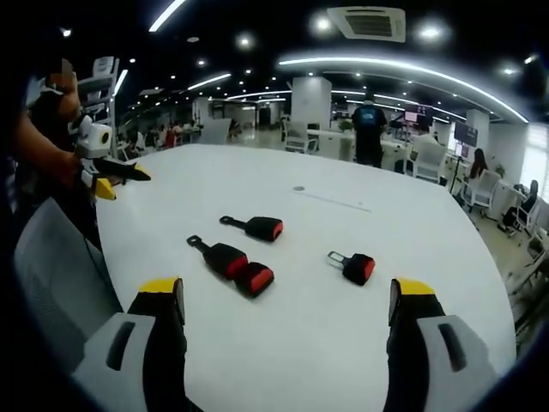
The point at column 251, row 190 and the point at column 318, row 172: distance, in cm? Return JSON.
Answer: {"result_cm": 38}
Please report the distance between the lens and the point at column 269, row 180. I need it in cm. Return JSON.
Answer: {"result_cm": 71}
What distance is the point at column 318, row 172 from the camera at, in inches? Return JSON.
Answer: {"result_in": 34}
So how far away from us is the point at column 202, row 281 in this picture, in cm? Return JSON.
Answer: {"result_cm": 27}
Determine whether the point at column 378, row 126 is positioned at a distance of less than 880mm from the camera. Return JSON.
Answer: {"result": false}
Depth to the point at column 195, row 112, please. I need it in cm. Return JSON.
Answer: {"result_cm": 523}
